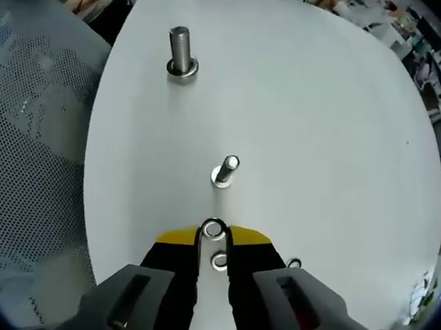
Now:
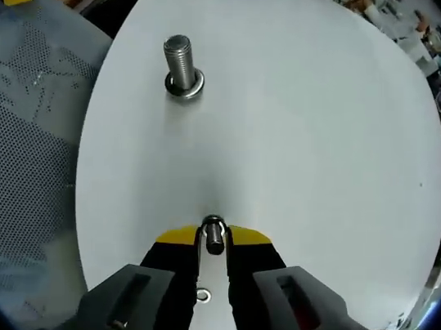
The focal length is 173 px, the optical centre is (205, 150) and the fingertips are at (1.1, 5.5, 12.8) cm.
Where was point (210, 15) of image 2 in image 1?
[194, 20]
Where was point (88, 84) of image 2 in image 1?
[91, 87]
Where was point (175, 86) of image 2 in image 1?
[175, 70]
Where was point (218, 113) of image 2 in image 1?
[212, 101]
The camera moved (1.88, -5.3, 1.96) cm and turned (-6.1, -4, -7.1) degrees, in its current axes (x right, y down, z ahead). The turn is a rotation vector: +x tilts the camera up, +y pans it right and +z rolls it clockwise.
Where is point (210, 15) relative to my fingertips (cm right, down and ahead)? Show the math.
Match in image 1: (194, 20)
Lens distortion: too large to triangulate
Depth ≈ 19.5 cm
Right of the camera ≈ 0.8 cm
Down from the camera ≈ -19.6 cm
Offset = (right, down, depth) − fingertips = (0.8, -19.6, 19.5) − (1.1, 5.5, 12.8) = (-0.3, -25.1, 6.7) cm
If I closed now, would that point be between the fingertips? no
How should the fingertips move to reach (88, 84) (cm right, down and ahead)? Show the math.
Match in image 1: (91, 87)
Lens distortion: too large to triangulate
Depth ≈ 18.6 cm
Right of the camera ≈ -16.1 cm
Down from the camera ≈ -9.1 cm
Offset = (right, down, depth) − fingertips = (-16.1, -9.1, 18.6) − (1.1, 5.5, 12.8) = (-17.2, -14.6, 5.8) cm
If I closed now, would that point be between the fingertips? no
